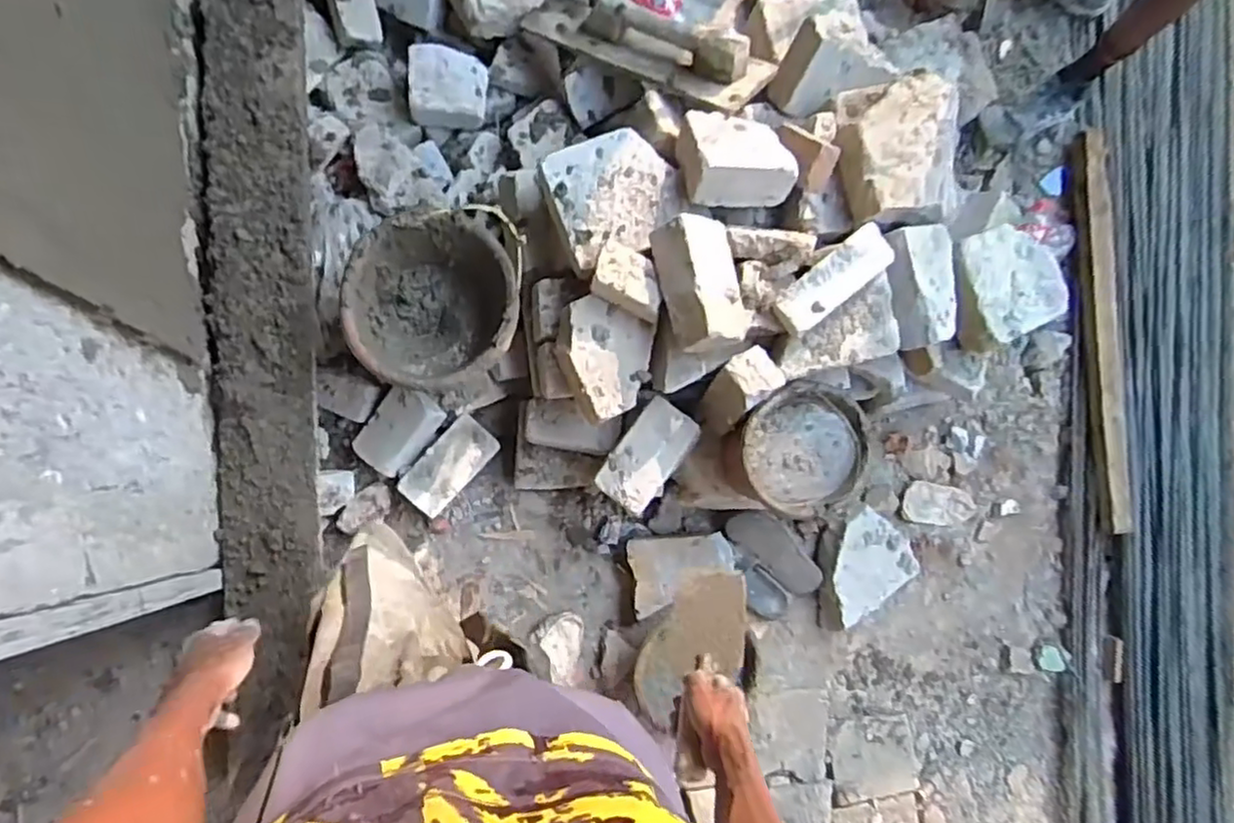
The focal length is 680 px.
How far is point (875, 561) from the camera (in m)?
1.473
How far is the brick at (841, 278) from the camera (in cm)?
109.7
